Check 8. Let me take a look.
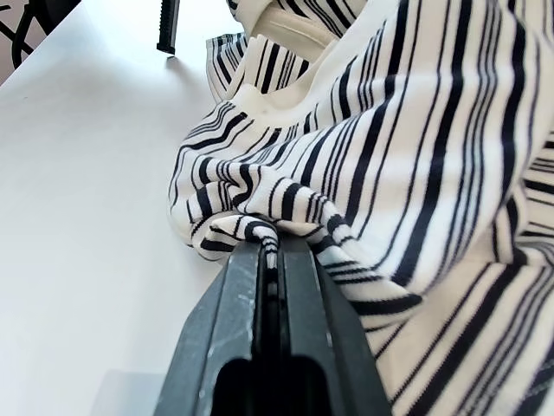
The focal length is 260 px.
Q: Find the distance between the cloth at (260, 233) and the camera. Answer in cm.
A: 8.2 centimetres
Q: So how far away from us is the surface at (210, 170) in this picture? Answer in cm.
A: 11.4 centimetres
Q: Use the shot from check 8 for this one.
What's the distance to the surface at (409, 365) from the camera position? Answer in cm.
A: 7.4 centimetres
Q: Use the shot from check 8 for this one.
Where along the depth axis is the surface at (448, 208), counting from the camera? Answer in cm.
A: 7.8 centimetres
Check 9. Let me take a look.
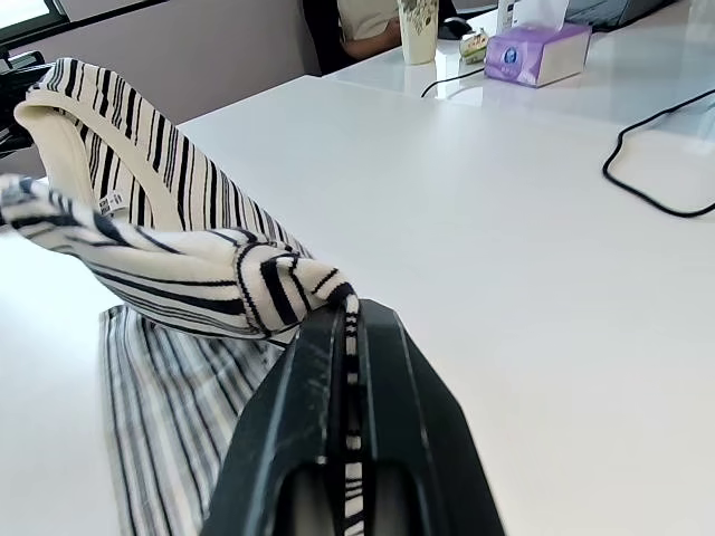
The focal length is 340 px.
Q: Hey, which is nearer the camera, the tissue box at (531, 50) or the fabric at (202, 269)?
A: the fabric
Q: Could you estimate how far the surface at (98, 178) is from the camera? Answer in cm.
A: 16.4 centimetres
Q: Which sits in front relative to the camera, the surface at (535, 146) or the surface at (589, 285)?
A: the surface at (589, 285)
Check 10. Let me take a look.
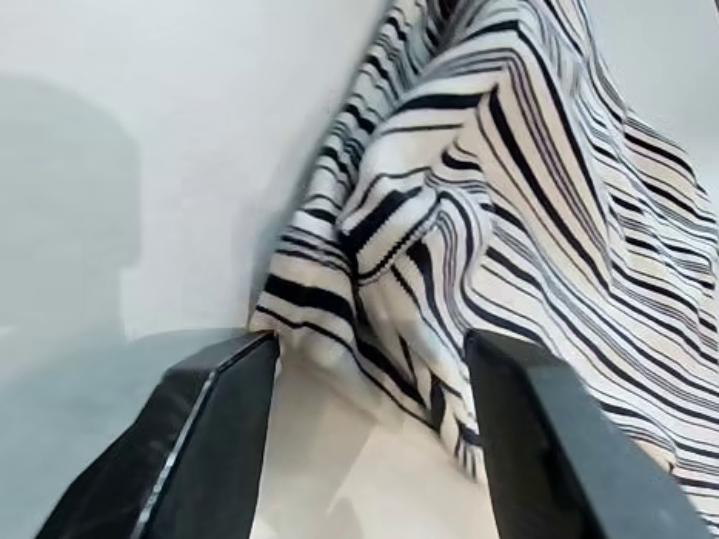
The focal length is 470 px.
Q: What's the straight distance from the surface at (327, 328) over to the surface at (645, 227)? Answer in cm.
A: 23.4 centimetres
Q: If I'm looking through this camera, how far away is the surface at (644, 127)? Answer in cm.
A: 28.6 centimetres
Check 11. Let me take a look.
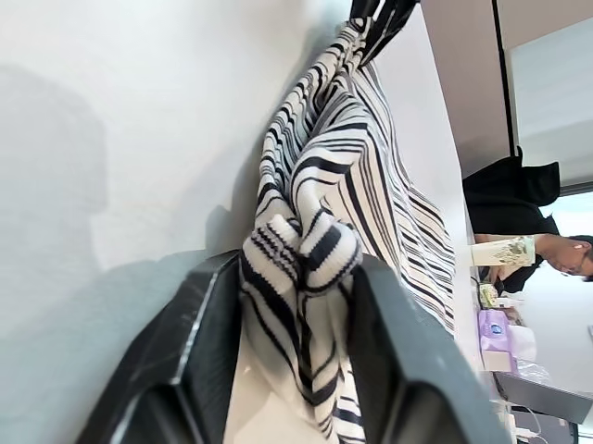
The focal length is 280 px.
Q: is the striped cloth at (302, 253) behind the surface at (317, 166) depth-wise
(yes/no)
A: no
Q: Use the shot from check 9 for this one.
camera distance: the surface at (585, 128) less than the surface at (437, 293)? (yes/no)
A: no
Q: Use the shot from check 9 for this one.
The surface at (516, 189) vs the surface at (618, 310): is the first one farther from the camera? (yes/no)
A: yes
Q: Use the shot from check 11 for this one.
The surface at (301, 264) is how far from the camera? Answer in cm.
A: 7.4 centimetres
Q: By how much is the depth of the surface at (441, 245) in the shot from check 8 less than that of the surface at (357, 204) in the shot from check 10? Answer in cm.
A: 3.3 centimetres
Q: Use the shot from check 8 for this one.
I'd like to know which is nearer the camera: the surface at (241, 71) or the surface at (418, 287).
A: the surface at (418, 287)
